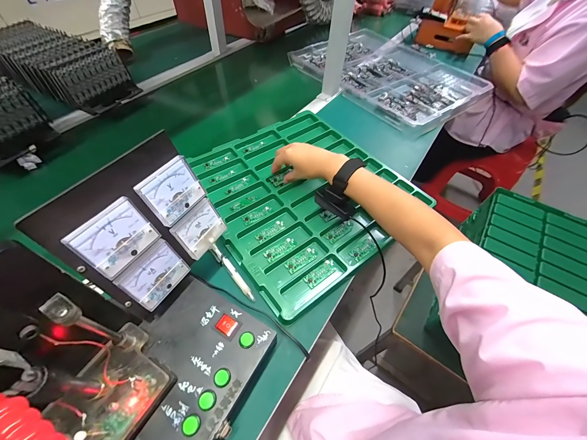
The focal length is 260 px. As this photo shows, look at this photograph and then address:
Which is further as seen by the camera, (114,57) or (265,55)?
(265,55)

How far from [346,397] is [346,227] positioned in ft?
1.007

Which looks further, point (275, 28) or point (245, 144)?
point (275, 28)

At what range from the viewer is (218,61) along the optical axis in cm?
92.6

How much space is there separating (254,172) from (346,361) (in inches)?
17.25

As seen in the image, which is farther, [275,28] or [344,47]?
[275,28]

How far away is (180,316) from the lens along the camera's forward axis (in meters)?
0.326

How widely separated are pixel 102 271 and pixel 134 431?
0.157 metres

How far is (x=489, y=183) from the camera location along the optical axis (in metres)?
1.353

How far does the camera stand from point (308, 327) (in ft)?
1.214

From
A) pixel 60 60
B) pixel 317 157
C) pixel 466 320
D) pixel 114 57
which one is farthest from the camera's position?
pixel 114 57

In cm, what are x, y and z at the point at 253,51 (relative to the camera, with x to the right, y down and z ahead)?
(-16.0, -68.2, 104.6)

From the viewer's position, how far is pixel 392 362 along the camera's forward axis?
0.895m

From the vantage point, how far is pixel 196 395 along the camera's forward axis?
27.7cm

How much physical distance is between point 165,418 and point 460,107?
915 mm

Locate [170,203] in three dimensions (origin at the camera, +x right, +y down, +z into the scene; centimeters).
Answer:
(-14.3, -2.0, 30.0)

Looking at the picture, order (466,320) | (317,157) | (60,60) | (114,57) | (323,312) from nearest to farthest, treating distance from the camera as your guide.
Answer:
(466,320)
(323,312)
(317,157)
(60,60)
(114,57)

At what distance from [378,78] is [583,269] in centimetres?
71.9

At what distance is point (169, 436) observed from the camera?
0.844ft

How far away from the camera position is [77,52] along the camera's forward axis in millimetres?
629

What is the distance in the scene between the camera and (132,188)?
26.9 centimetres

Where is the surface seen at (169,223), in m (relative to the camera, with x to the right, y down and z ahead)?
(-0.143, 0.004, 0.298)

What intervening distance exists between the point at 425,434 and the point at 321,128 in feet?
1.963
